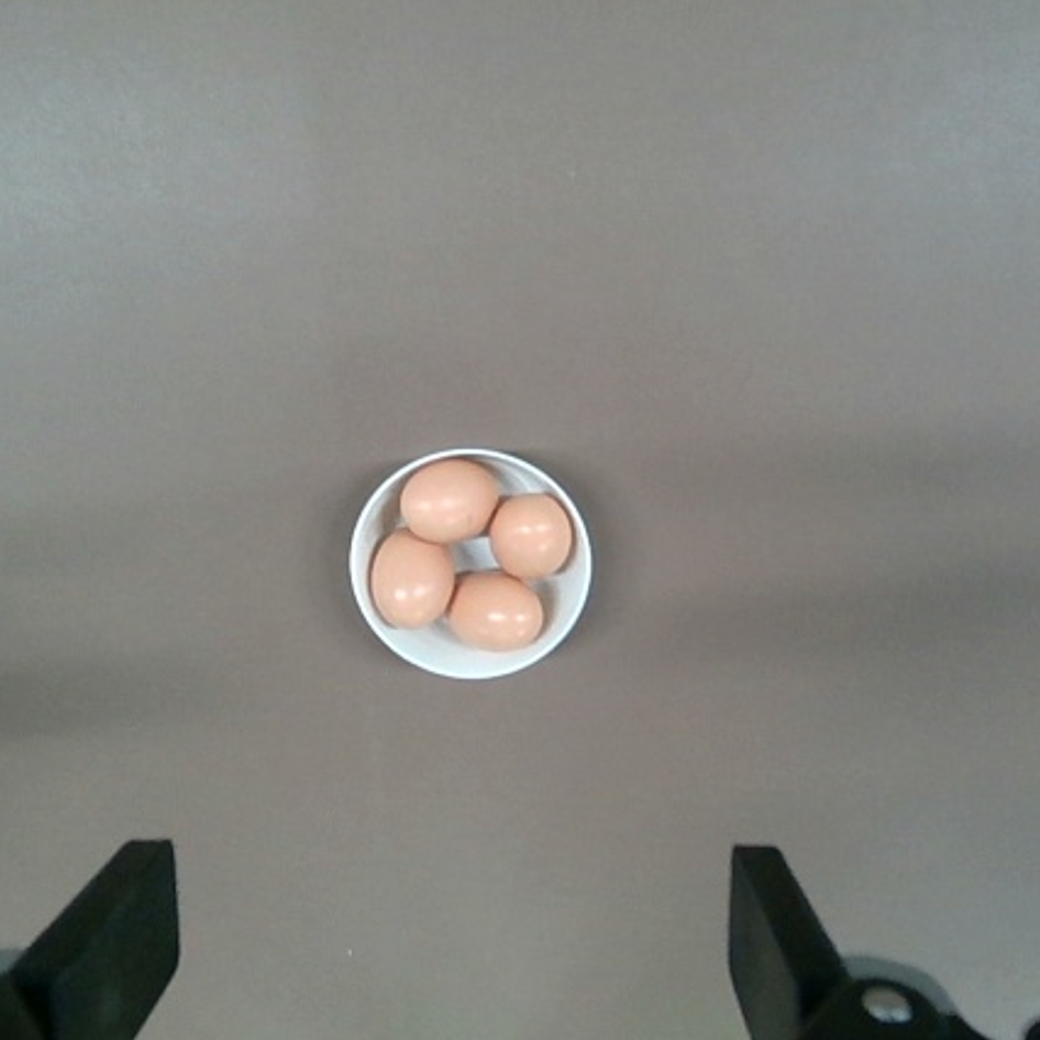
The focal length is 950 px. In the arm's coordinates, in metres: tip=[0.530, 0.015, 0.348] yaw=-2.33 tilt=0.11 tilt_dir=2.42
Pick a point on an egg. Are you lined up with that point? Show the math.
Egg: at (450, 499)
Spot straight below the gripper: (491, 498)
Gap right in the image ≈ -0.020 m
Gap up in the image ≈ 0.002 m
Image right, in the arm's axes = (cos(yaw), sin(yaw)) = (cos(-2.33), sin(-2.33)) = (-0.688, -0.725)
Image up, in the arm's axes = (-sin(yaw), cos(yaw)) = (0.725, -0.688)
Move = gap right × image right + gap up × image up = -0.020 × (-0.688, -0.725) + 0.002 × (0.725, -0.688) = (0.015, 0.013) m
Goal = tip + move = (0.530, 0.015) + (0.015, 0.013) = (0.545, 0.028) m
Length of the move = √(0.015² + 0.013²) = 0.01985 m
Lined up (within 0.02 m)? 0.01985 < 0.02, so yes
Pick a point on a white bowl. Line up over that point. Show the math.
White bowl: at (433, 650)
Spot straight below the gripper: (491, 498)
Gap right in the image ≈ -0.032 m
Gap up in the image ≈ -0.078 m
Image right, in the arm's axes = (cos(yaw), sin(yaw)) = (cos(-2.33), sin(-2.33)) = (-0.688, -0.725)
Image up, in the arm's axes = (-sin(yaw), cos(yaw)) = (0.725, -0.688)
Move = gap right × image right + gap up × image up = -0.032 × (-0.688, -0.725) + (-0.078) × (0.725, -0.688) = (-0.035, 0.077) m
Goal = tip + move = (0.530, 0.015) + (-0.035, 0.077) = (0.495, 0.092) m
Length of the move = √((-0.035)² + 0.077²) = 0.085 m
Lined up already (within 0.02 m)? 0.085 ≥ 0.02, so no
